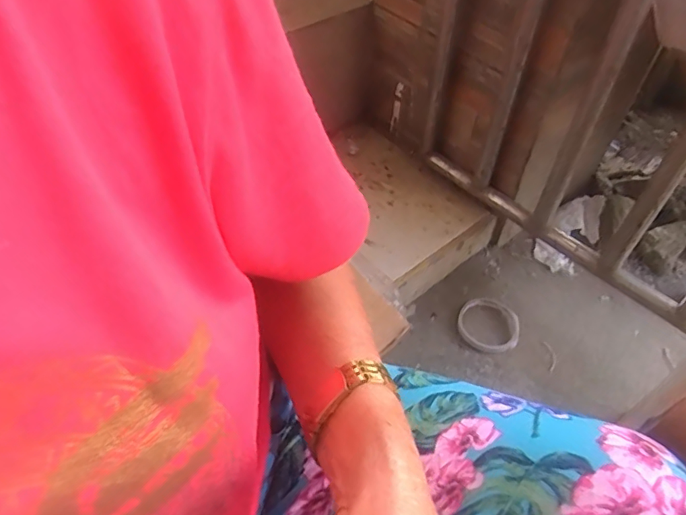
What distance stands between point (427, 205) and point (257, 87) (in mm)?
594

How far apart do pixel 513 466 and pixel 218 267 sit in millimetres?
181

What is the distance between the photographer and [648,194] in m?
0.534

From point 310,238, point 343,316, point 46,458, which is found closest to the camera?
point 46,458

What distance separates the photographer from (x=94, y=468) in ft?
0.541

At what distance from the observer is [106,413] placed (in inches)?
6.51

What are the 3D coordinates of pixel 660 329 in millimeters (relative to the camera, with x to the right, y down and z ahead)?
(437, 99, 689)

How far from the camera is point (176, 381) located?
0.580 ft

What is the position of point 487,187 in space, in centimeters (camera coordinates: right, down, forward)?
(20.4, -9.9, 70.6)

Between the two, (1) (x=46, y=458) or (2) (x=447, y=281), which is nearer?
(1) (x=46, y=458)

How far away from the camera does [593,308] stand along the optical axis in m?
0.717

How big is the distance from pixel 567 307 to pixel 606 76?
34.2 cm

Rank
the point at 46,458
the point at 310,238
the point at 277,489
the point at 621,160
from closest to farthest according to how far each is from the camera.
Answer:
the point at 46,458 → the point at 310,238 → the point at 277,489 → the point at 621,160

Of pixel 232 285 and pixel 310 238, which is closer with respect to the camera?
pixel 232 285

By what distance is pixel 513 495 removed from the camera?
250 mm

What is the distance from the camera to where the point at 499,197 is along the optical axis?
0.699 metres

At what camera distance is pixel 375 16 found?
0.776 m

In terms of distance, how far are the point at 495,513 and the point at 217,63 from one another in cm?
24.2

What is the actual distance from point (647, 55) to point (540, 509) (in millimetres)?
903

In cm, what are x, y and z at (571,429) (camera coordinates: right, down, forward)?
(12.1, 9.1, 26.4)

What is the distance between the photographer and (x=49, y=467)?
0.511 feet

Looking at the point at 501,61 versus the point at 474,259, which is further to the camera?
the point at 474,259

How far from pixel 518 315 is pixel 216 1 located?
633mm
